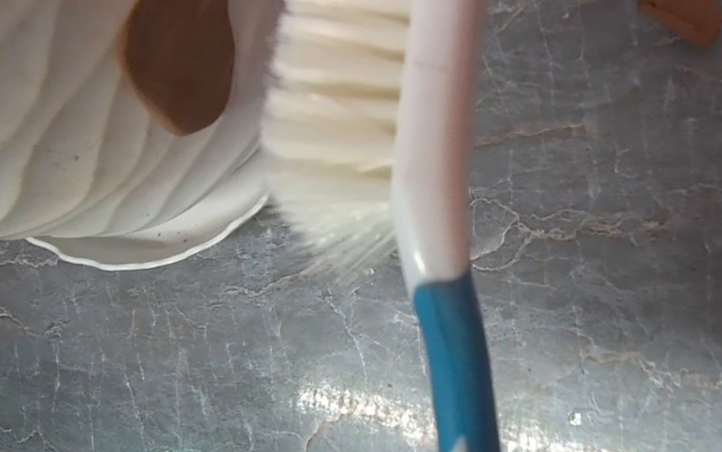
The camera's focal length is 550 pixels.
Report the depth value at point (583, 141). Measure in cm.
20.0
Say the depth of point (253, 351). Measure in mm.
262
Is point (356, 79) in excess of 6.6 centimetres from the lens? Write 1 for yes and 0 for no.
1
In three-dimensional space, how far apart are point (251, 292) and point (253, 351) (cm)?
2.5
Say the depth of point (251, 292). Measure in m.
0.263
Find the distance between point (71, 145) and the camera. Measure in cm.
17.0
